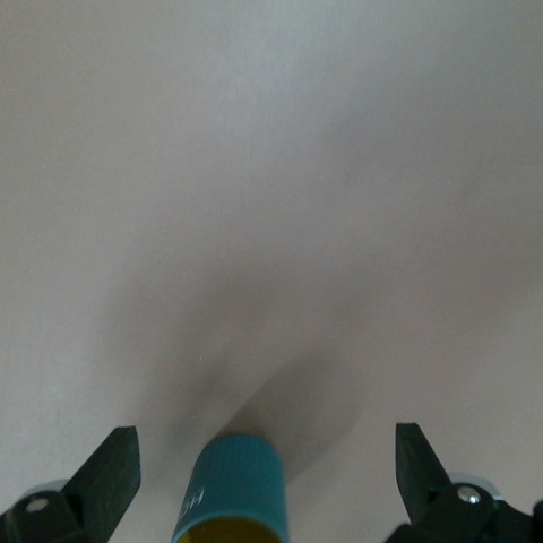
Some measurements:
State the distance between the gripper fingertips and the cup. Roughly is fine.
The cup sits 6 inches from the gripper's fingertips.
